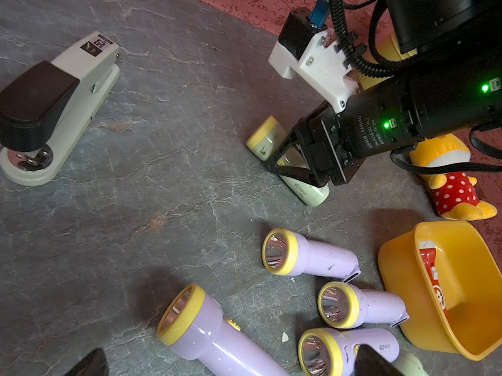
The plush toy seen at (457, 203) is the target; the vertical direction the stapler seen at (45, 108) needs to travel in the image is down.
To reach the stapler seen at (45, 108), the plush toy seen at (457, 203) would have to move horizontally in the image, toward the left.
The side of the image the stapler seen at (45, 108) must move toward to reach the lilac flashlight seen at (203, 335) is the right.
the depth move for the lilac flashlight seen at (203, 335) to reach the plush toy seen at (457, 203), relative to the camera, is farther
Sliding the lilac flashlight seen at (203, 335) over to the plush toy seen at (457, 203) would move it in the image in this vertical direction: up.
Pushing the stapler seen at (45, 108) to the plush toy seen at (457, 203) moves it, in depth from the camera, farther
